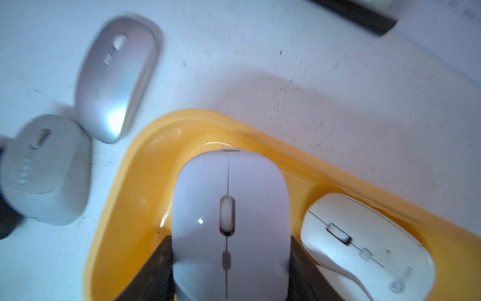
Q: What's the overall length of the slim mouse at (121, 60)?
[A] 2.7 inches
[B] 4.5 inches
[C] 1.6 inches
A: [B]
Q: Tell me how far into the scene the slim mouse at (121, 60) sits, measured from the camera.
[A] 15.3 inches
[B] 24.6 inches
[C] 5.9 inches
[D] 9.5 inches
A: [C]
